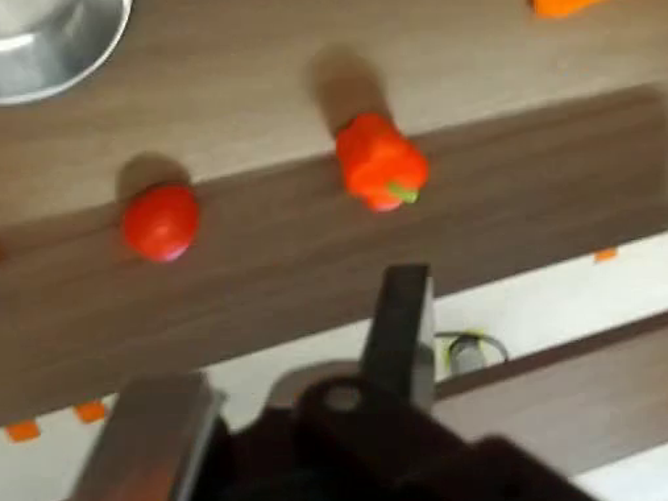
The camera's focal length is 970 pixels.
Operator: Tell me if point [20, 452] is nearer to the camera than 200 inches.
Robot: Yes
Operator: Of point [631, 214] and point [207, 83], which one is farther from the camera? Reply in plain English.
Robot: Point [631, 214] lies farther out.
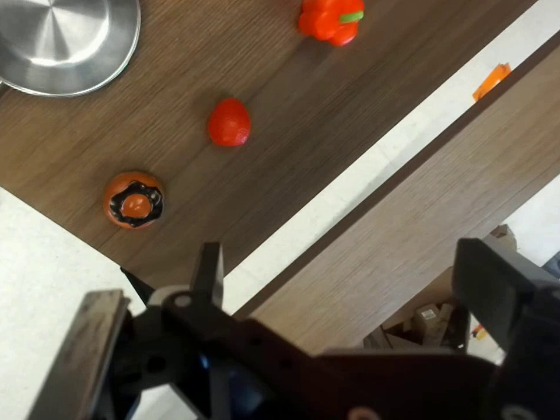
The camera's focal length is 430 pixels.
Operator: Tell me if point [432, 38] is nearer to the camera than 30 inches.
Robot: Yes
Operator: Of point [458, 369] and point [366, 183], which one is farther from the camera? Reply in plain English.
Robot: Point [366, 183] lies farther out.
